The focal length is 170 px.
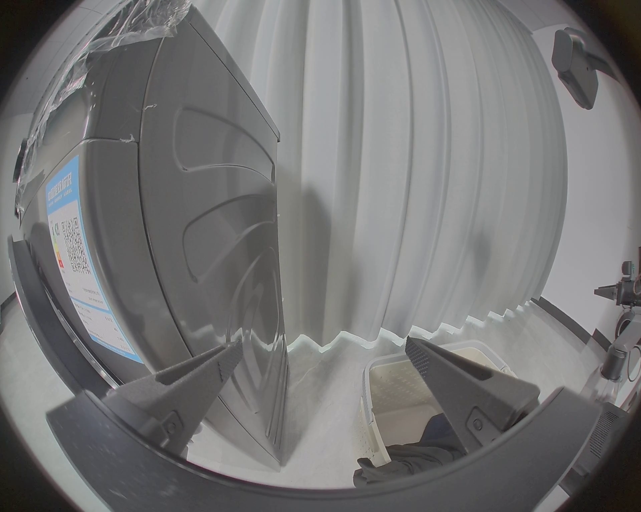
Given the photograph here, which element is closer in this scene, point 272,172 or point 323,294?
point 272,172

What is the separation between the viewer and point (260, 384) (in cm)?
24.5

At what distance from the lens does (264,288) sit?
0.308m

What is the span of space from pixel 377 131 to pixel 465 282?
83.5cm

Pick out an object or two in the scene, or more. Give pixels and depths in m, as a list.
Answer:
- washing machine (201,219): 0.116 m

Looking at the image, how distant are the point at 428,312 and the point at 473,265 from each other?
336 mm

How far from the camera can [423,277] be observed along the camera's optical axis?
2.150 feet

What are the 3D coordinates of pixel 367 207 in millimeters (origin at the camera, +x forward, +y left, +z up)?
(615, -175, 177)

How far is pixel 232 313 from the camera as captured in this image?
0.171m

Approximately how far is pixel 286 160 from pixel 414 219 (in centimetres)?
51.7

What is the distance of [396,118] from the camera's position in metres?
0.460

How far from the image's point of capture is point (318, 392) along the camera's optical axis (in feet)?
1.811

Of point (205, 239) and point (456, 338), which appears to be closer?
point (205, 239)

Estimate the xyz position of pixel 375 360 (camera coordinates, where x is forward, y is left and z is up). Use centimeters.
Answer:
(33.6, -12.1, -23.0)

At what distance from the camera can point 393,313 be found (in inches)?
30.57

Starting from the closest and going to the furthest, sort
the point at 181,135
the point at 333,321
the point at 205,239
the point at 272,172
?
the point at 181,135, the point at 205,239, the point at 272,172, the point at 333,321

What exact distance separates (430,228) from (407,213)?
0.352 ft

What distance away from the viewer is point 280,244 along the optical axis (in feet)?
1.875
